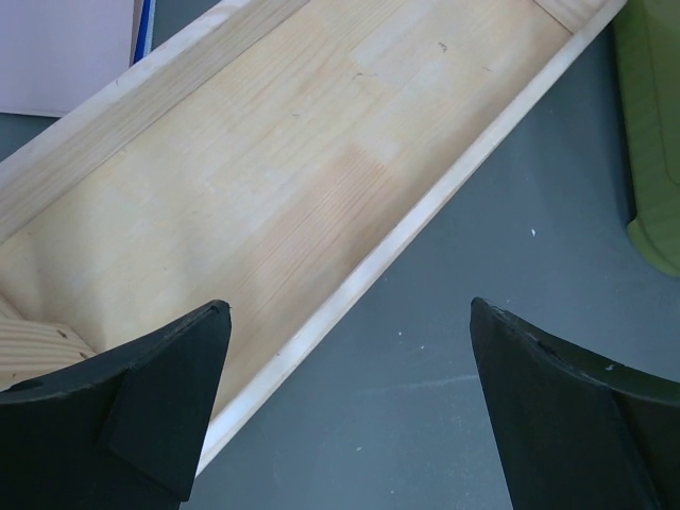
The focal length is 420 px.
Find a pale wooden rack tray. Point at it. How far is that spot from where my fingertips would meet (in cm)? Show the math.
Where the fingertips would meet: pixel (348, 309), depth ≈ 14.9 cm
Pale wooden rack tray: pixel (262, 164), depth ≈ 34.8 cm
Forward = object depth - fingertip depth = 34.8 - 14.9 = 19.9 cm
Right of the fingertips ≈ -7.0 cm
Down from the fingertips ≈ -9.6 cm
Straight-line distance = sqrt(forward^2 + right^2 + down^2) = sqrt(19.9^2 + (-7.0)^2 + (-9.6)^2) = 23.2 cm
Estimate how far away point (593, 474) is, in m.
0.073
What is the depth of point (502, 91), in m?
0.397
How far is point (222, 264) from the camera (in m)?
0.326
